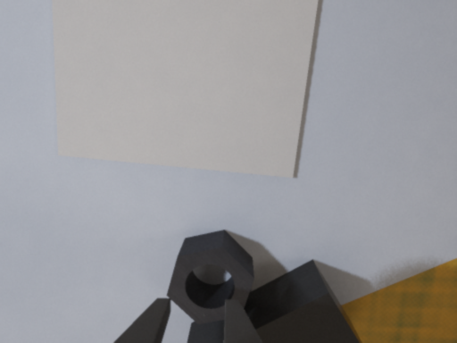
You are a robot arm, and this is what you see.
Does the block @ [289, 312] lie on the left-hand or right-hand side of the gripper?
Right, no doubt.
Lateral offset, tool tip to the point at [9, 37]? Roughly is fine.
About 0.08m left.
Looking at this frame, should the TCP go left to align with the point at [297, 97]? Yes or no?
No.
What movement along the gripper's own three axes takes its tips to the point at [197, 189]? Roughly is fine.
0.00m left, 0.03m up and 0.04m forward, relative to the hand.
